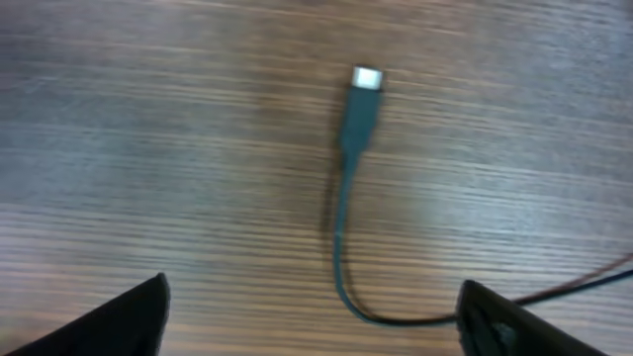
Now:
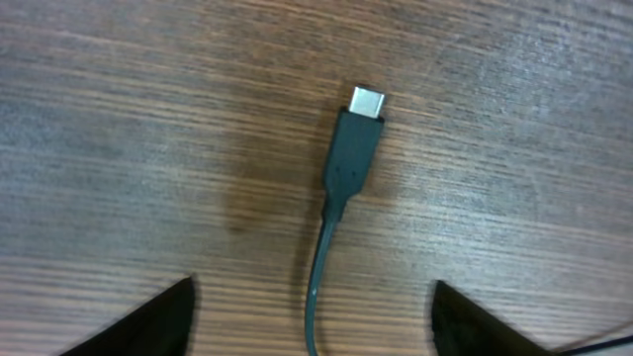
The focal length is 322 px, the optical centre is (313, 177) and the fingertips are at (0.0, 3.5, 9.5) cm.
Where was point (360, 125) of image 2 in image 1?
[364, 96]
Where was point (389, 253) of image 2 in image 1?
[399, 201]
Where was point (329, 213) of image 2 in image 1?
[346, 168]
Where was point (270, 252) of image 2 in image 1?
[303, 203]
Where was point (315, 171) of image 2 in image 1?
[333, 135]
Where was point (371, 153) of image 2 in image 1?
[374, 117]
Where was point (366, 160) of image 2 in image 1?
[370, 123]
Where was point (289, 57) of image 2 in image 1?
[307, 50]
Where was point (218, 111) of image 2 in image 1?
[256, 93]
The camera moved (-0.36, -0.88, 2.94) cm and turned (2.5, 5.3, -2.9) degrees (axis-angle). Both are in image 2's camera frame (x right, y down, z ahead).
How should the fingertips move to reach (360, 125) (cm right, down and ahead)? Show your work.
Same point in image 1: (364, 96)
Lens distortion: small
With the camera's turn undone = (364, 96) rotated by (-2.5, -5.3, 2.9) degrees = (337, 113)
Shift in x = 337 - 360 = -23 px
Pixels from centre = 337 - 313 = 24 px
Depth = (focal length * move right - pixels from centre * move ahead) / shift = (322 * (-0.36) - 24 * 2.94) / (-23) = (-115.92 - 70.56) / (-23) = -186.48 / (-23) = 8.1 cm
Right of the camera = (x - centre x) * depth / focal length = (360 - 313) * 8.1 / 322 = 1.2 cm
Down from the camera = (y - centre y) * depth / focal length = (125 - 177) * 8.1 / 322 = -1.3 cm
From the fingertips = (right, down, depth) - fingertips = (1.2, -1.3, 8.1) - (0.0, 3.5, 9.5) = (1.2, -4.8, -1.4) cm
Between the fingers? no
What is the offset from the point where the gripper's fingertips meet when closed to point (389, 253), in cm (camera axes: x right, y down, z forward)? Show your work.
Same point in image 1: (399, 201)
Lens distortion: small
With the camera's turn undone = (399, 201) rotated by (-2.5, -5.3, 2.9) degrees = (366, 218)
Shift in y = 218 - 253 = -35 px
Pixels from centre = 218 - 177 = 41 px
Depth = (focal length * move down - pixels from centre * move ahead) / shift = (322 * (-0.88) - 41 * 2.94) / (-35) = (-283.36 - 120.54) / (-35) = -403.9 / (-35) = 11.5 cm
Right of the camera = (x - centre x) * depth / focal length = (389 - 313) * 11.5 / 322 = 2.7 cm
Down from the camera = (y - centre y) * depth / focal length = (253 - 177) * 11.5 / 322 = 2.7 cm
From the fingertips = (right, down, depth) - fingertips = (2.7, 2.7, 11.5) - (0.0, 3.5, 9.5) = (2.7, -0.8, 2.0) cm
Between the fingers? no
